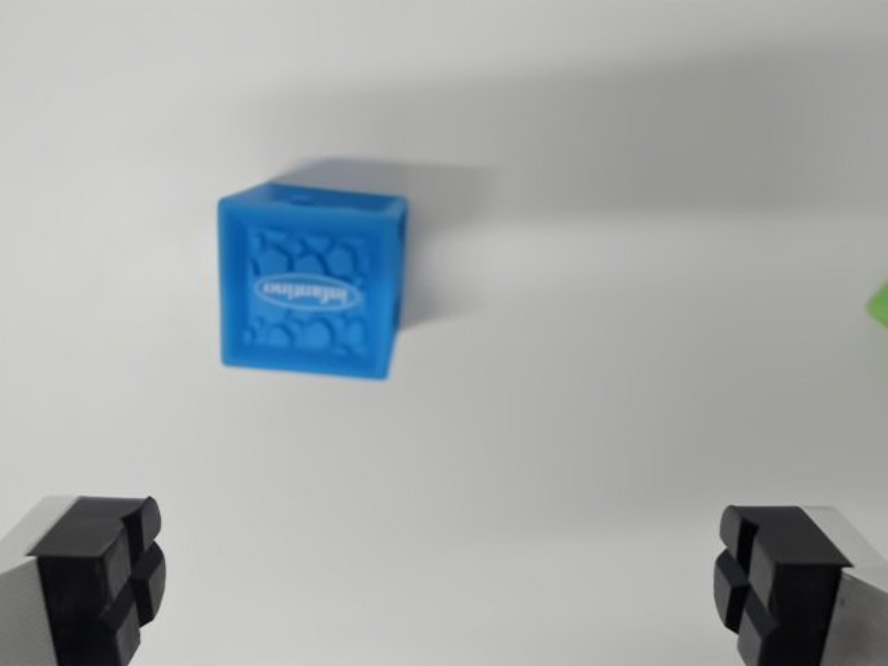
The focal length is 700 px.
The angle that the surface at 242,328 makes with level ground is 9°.
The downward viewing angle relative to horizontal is 73°.
